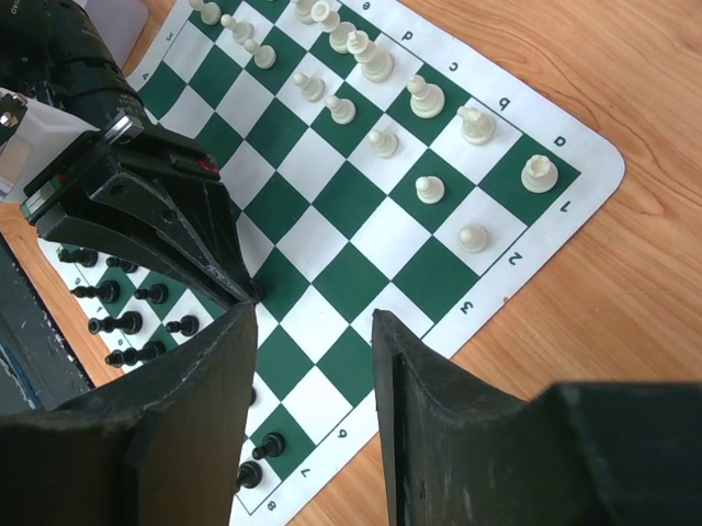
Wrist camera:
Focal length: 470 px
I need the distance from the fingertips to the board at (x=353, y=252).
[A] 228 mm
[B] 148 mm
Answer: B
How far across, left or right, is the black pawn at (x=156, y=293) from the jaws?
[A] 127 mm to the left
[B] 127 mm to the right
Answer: A
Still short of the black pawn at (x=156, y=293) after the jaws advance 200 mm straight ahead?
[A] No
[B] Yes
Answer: A
